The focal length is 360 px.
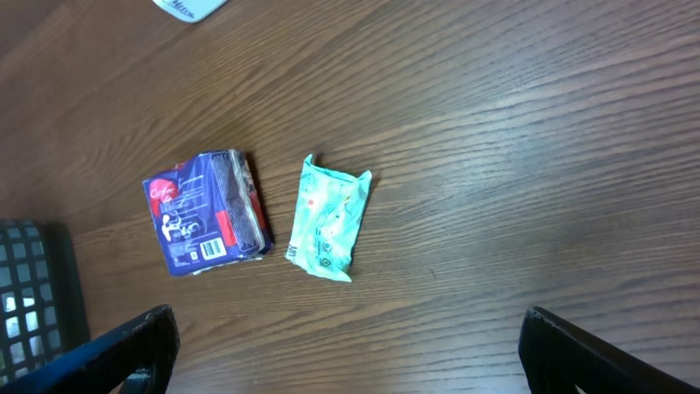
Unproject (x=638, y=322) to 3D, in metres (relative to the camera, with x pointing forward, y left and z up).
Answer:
(0.265, -0.219, -0.096)

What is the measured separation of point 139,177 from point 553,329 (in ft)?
1.83

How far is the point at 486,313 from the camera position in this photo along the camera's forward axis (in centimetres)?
31.2

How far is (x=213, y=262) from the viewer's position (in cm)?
38.5

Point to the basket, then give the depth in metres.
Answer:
[33,308], 0.523 metres

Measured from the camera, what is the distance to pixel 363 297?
1.192 feet

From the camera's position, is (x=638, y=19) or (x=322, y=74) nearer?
(x=638, y=19)

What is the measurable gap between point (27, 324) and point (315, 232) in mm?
488

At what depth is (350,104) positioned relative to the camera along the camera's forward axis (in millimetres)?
360

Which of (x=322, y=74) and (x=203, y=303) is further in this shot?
(x=203, y=303)

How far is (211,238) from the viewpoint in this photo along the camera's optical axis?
1.242 feet

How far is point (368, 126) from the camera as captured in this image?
1.158 feet

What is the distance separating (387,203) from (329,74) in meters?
0.15

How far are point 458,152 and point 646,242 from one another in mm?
153

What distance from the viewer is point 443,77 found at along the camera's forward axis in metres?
0.32

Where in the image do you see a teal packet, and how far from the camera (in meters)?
(328, 219), 0.344 meters

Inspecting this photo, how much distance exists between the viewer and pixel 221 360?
0.46 m

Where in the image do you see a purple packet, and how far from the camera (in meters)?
(209, 213), 0.378 meters

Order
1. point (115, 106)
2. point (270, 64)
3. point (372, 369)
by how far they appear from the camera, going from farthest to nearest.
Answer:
1. point (115, 106)
2. point (270, 64)
3. point (372, 369)

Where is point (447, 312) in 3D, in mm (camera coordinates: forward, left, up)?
(327, -93, -108)
